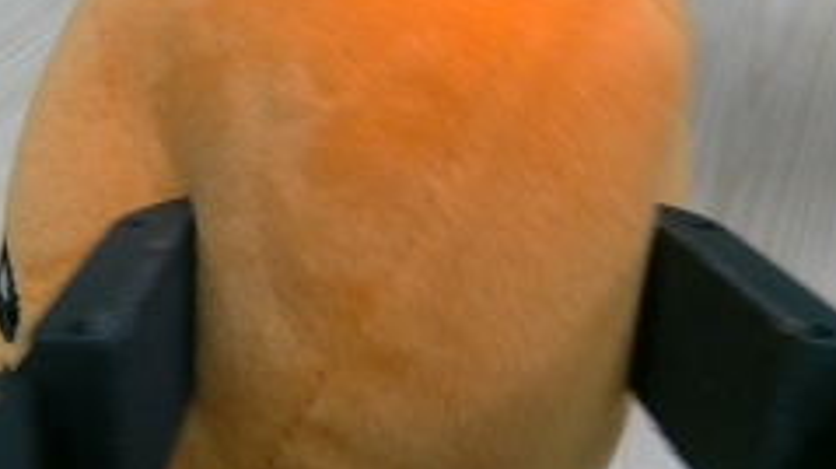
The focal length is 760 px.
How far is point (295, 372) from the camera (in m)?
0.076
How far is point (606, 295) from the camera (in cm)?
7.9
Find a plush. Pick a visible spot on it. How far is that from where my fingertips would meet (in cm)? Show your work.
Where the fingertips would meet: at (407, 253), depth ≈ 11.4 cm
Plush: at (372, 61), depth ≈ 7.7 cm
Forward = object depth - fingertip depth = 7.7 - 11.4 = -3.7 cm
Right of the fingertips ≈ -0.7 cm
Down from the fingertips ≈ -2.2 cm
Straight-line distance = √(forward² + right² + down²) = √((-3.7)² + (-0.7)² + (-2.2)²) = 4.4 cm
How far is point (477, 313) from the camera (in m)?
0.075
